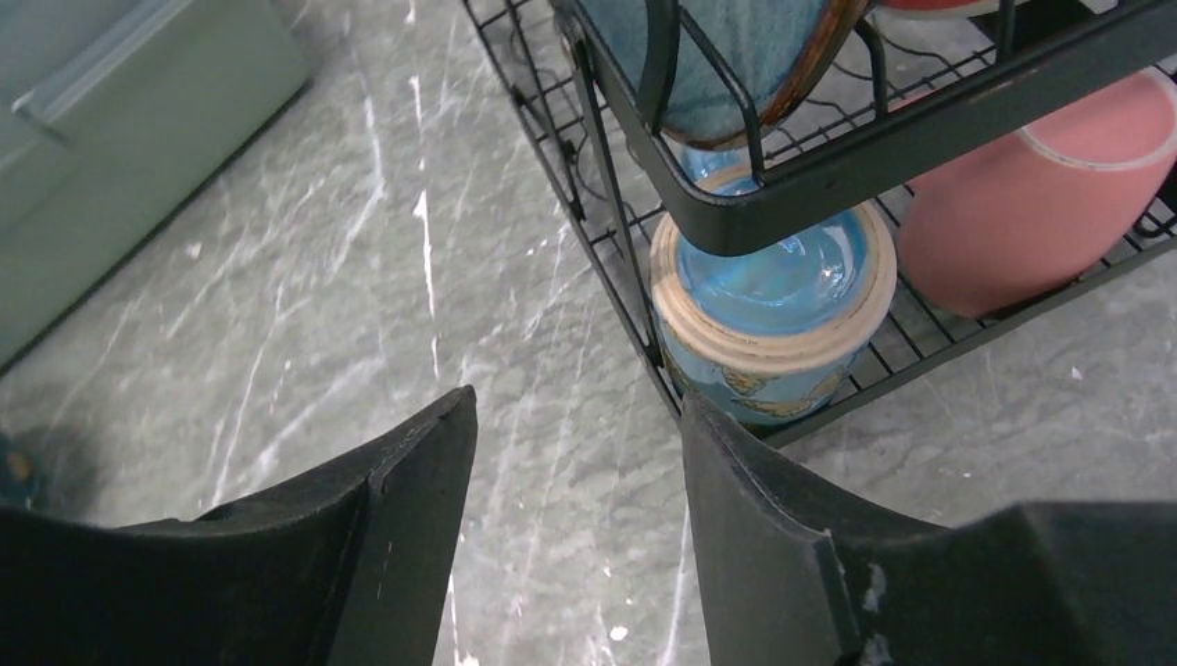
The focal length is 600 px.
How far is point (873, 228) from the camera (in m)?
0.203
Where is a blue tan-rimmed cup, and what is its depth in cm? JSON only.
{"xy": [771, 312], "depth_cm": 19.7}
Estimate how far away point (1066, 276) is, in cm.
25.7
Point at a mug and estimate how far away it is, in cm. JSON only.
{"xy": [1027, 207], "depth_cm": 23.0}
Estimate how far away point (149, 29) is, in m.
0.369
